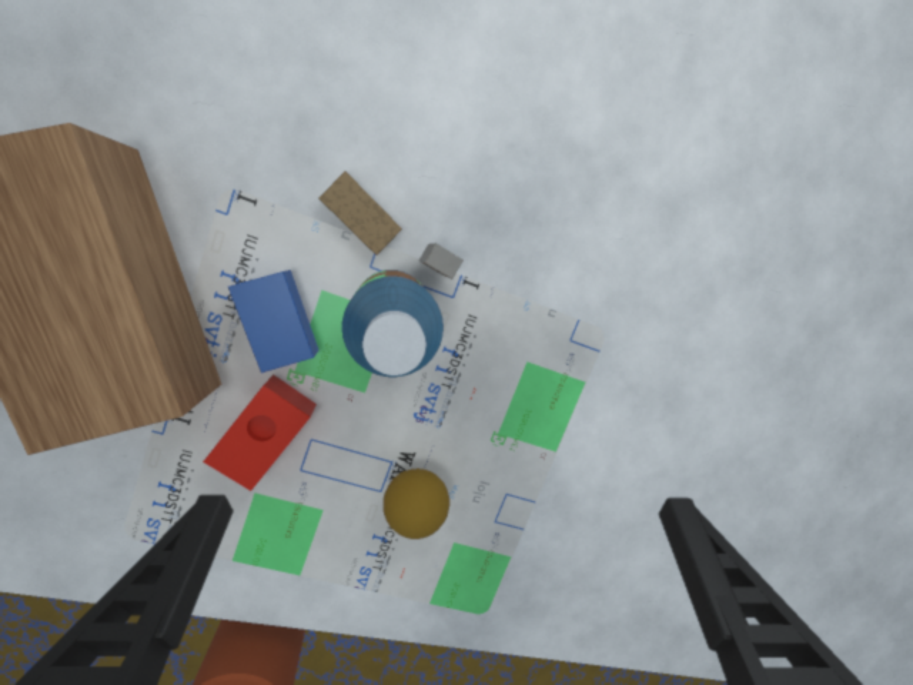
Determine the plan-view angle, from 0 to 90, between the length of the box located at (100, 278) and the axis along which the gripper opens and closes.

About 77°.

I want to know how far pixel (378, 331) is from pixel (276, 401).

About 17 centimeters.

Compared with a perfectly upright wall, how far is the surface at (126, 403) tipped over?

About 90°.

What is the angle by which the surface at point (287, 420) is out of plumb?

About 90°.

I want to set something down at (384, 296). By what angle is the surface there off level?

About 62°.

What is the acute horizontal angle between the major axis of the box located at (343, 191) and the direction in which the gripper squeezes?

About 45°.

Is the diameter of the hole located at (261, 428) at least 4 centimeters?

Nope.

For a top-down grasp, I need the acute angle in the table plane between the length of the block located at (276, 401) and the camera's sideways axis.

About 50°.

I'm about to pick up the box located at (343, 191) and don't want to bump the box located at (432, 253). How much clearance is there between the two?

About 2 centimeters.

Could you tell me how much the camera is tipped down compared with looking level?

About 76°.

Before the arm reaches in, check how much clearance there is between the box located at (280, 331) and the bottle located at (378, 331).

About 4 centimeters.

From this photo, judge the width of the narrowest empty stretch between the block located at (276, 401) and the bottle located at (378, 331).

About 7 centimeters.

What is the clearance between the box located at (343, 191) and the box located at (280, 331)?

About 5 centimeters.

